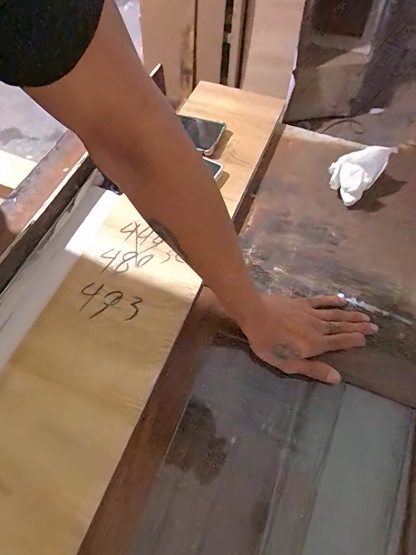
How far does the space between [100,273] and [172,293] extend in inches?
4.27

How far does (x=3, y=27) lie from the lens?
0.19 m

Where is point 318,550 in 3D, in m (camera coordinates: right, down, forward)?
(0.121, 0.300, 0.354)

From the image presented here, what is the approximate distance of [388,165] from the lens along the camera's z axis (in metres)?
0.51

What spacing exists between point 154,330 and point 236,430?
16.2 cm

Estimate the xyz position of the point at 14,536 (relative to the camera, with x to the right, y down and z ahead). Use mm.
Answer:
(-197, 264, 329)

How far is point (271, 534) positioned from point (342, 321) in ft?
0.85

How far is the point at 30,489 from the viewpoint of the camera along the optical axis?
347 mm

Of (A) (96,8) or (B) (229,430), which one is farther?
(B) (229,430)

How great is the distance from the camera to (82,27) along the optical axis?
0.17 m

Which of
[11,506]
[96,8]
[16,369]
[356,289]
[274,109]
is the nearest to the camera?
[96,8]

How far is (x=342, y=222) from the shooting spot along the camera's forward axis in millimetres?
507

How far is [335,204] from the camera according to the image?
52.3 centimetres

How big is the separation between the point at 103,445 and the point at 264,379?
0.20 metres

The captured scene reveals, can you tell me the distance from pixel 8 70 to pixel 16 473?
0.39 meters

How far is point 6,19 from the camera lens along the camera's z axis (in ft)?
0.62

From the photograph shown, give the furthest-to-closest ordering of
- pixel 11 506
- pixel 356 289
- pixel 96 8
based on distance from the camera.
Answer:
1. pixel 356 289
2. pixel 11 506
3. pixel 96 8

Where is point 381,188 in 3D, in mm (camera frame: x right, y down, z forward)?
(273, -139, 507)

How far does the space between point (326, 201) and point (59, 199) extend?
0.43m

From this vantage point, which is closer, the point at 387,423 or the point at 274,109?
the point at 387,423

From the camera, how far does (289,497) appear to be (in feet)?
1.22

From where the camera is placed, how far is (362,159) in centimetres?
47.3
